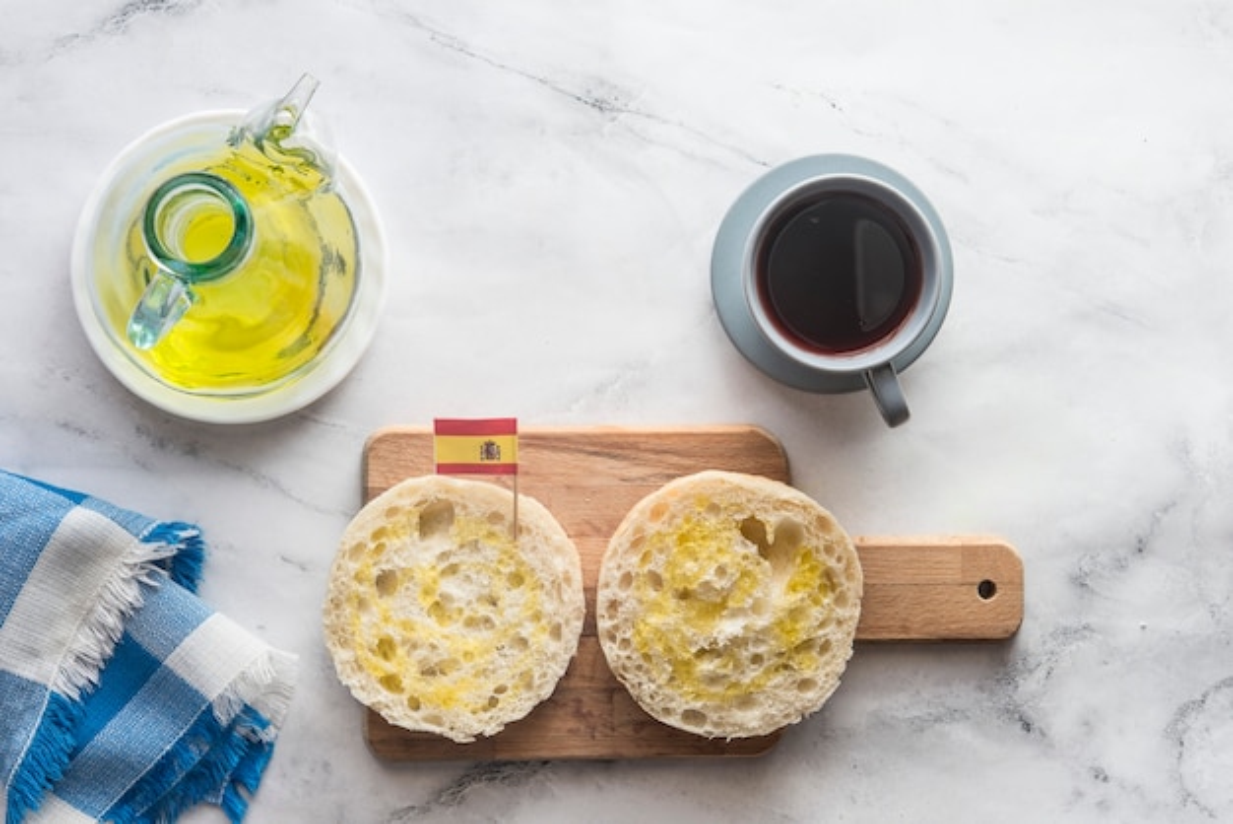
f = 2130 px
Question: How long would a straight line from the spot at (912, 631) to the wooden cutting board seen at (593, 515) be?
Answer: Approx. 14.8 cm.

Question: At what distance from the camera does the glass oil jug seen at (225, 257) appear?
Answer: Approx. 84.1 cm.

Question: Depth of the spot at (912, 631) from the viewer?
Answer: Approx. 92.5 cm.

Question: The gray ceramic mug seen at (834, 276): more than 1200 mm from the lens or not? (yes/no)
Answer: No.

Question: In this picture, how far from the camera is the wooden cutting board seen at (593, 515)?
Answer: Approx. 91.6 cm.

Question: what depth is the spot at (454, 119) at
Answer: Approx. 93.3 cm.

